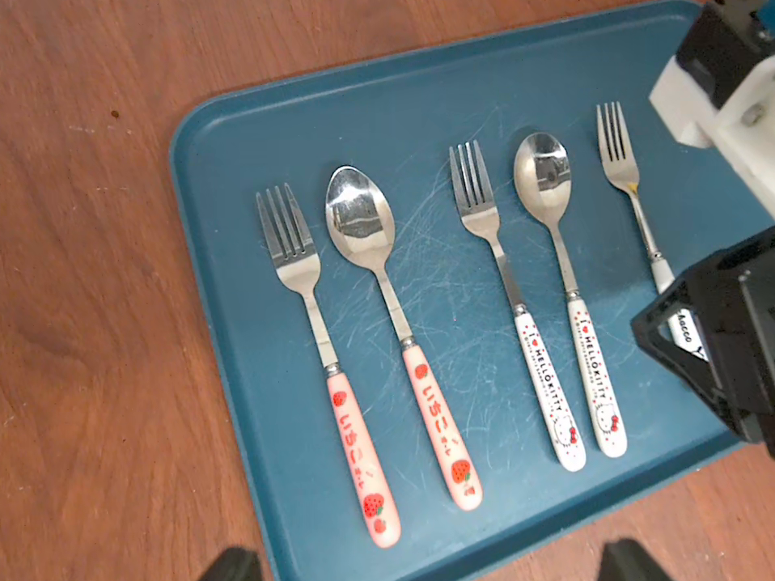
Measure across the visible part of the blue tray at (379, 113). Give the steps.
Physical size ≈ 27.5 cm
Edges: (433, 48), (554, 537)
Size in the image = √((554 − 433)² + (537 − 48)²) = 504 px
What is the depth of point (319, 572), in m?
0.265
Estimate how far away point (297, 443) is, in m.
0.277
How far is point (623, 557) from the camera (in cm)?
8.6
